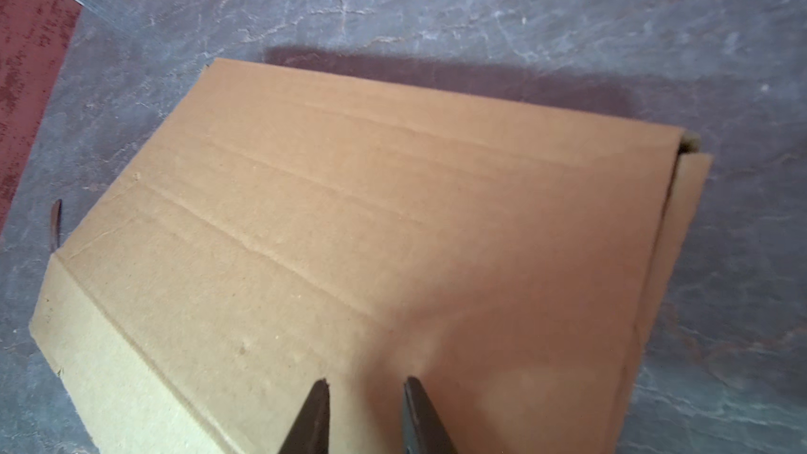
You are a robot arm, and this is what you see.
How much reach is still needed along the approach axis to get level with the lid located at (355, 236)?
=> The lid located at (355, 236): 0.049 meters.
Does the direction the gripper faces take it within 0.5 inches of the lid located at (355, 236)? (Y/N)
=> N
